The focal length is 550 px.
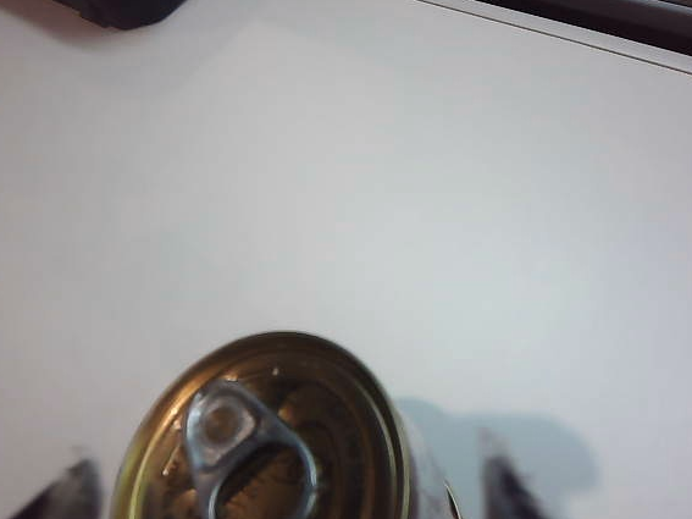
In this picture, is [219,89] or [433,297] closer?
[433,297]

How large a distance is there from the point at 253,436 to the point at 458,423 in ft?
0.616

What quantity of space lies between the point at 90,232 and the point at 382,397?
343mm

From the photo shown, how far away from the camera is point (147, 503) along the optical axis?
9.9cm

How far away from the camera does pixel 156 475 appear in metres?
0.102

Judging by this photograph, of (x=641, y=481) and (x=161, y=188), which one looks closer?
(x=641, y=481)

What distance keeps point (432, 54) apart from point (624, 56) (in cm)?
12.6

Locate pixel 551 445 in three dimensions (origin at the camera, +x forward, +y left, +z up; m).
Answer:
(0.254, -0.092, -0.084)

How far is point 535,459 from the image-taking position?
0.252 m

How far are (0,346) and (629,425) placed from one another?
0.355m

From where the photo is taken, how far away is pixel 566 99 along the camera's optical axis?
1.166 ft

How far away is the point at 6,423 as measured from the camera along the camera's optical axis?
31.8cm

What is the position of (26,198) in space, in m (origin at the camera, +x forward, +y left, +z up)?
(0.414, 0.238, 0.046)

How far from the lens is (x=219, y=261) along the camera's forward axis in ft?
1.135

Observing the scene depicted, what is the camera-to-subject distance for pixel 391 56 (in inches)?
16.22

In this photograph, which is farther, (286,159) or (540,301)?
(286,159)

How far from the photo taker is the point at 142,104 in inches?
17.46

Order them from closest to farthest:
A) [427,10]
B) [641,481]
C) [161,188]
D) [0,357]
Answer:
[641,481]
[0,357]
[161,188]
[427,10]

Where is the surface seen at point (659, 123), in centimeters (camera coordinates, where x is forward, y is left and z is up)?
(33.1, -18.6, 8.1)

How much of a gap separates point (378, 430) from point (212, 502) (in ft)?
0.102

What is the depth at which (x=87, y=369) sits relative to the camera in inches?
12.79

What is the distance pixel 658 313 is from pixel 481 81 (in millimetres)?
192

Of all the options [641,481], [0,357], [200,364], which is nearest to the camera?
[200,364]
